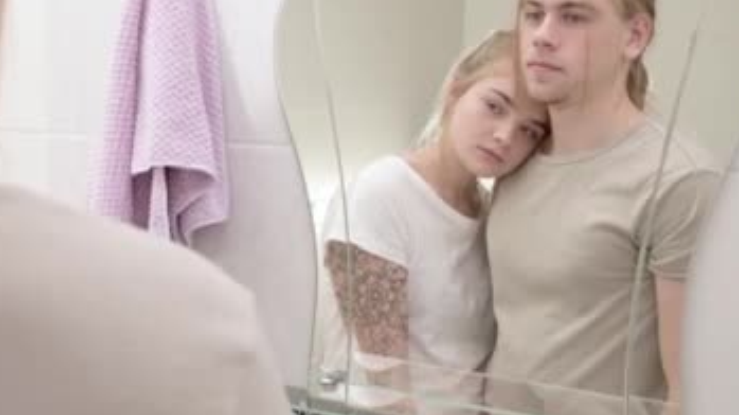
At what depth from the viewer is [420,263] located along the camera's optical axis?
4.03 feet

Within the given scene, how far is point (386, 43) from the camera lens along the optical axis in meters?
1.21

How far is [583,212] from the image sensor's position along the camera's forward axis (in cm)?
112

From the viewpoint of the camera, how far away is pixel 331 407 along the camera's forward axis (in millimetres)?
1247

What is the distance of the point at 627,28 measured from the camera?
3.55ft

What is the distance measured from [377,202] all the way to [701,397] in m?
0.44

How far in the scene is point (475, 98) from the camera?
1168 mm

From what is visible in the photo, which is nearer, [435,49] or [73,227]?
[73,227]

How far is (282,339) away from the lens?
133 centimetres

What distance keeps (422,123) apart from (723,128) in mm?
345

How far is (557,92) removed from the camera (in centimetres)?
112

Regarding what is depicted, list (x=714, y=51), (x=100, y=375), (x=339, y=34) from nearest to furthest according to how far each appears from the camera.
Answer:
(x=100, y=375), (x=714, y=51), (x=339, y=34)

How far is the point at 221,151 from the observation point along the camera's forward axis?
1.30m

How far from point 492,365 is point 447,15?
420 mm

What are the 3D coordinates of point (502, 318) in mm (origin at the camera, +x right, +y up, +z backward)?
(157, -131, -1177)

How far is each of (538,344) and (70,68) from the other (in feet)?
2.59

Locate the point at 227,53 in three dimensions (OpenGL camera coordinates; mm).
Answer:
(-194, 209, -1325)

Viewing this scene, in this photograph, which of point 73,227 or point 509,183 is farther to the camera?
point 509,183

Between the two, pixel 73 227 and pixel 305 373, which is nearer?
pixel 73 227

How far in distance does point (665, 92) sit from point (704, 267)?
192mm

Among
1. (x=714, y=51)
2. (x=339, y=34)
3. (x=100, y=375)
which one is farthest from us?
(x=339, y=34)

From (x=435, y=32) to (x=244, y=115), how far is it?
30 cm

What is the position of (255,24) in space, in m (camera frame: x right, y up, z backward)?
(-0.15, 0.24, -1.30)
